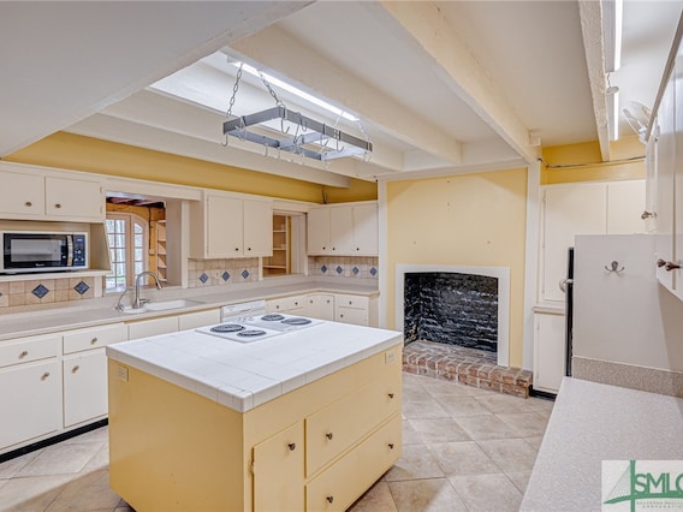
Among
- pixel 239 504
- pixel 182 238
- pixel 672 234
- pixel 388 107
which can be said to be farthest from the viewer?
pixel 182 238

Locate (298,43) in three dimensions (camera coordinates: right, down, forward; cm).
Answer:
(-21, -104, 191)

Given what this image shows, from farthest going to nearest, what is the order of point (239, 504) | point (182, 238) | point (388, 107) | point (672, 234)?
1. point (182, 238)
2. point (388, 107)
3. point (239, 504)
4. point (672, 234)

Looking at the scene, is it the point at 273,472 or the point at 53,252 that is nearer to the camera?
the point at 273,472

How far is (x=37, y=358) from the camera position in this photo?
2.69 meters

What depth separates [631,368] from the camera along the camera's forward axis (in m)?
1.79

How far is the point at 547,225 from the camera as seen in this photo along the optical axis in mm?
3854

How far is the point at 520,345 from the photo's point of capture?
4.02 meters

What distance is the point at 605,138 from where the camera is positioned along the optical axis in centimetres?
290

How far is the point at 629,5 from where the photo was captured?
5.46ft

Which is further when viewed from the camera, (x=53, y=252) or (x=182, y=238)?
(x=182, y=238)

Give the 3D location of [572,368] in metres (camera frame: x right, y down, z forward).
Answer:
(1.16, 0.56, 1.95)

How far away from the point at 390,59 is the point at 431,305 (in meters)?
3.51

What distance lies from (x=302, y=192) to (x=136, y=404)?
4.02 m

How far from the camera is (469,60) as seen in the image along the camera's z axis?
6.84 ft

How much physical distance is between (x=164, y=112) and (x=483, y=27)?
2125mm

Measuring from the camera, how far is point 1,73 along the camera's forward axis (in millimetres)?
1392

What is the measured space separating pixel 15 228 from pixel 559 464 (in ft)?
12.4

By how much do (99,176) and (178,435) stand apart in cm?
249

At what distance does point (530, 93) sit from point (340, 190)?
3.43 metres

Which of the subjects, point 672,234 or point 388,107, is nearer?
point 672,234

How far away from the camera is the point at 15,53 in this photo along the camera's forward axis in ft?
4.06

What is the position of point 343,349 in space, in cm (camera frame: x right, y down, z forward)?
(1, 52, 217)
